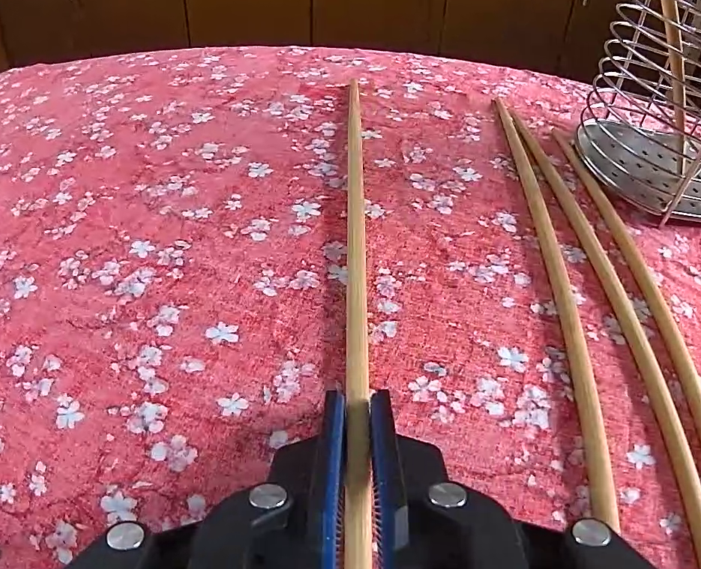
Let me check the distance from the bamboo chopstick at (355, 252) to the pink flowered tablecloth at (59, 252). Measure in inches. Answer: distance from the bamboo chopstick at (355, 252) to the pink flowered tablecloth at (59, 252) is roughly 4.9 in
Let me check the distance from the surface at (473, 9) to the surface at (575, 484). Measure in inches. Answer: distance from the surface at (473, 9) to the surface at (575, 484) is roughly 52.6 in
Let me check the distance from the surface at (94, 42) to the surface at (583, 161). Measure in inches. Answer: distance from the surface at (94, 42) to the surface at (583, 161) is roughly 61.1 in
